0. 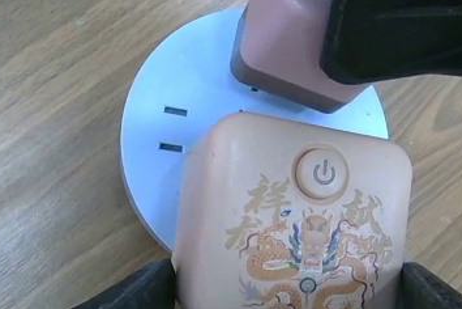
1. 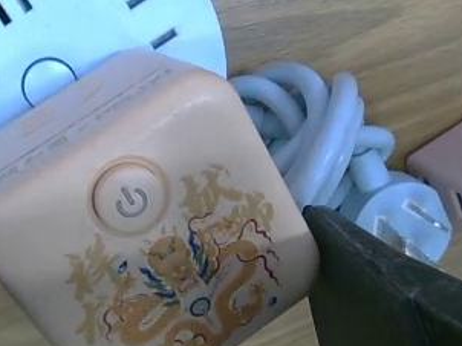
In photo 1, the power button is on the left.
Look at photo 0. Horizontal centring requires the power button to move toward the left.
